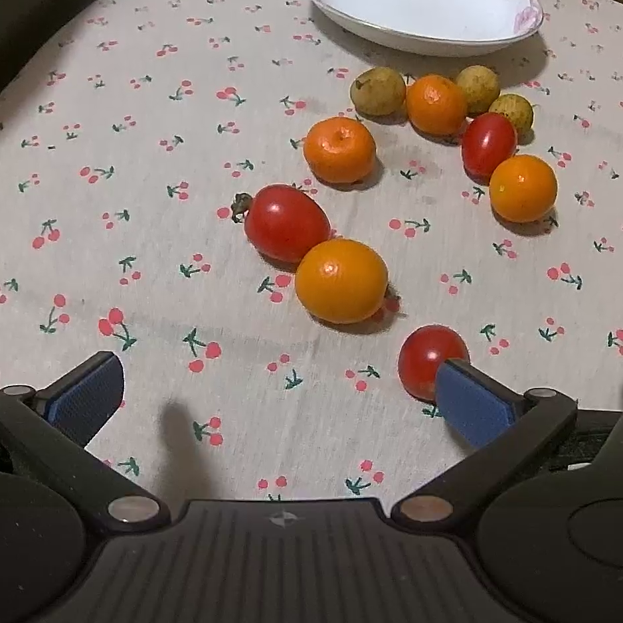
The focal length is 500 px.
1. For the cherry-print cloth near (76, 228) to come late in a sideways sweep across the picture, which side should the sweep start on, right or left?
right
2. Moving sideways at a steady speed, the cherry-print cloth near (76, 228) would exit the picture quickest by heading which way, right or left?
left
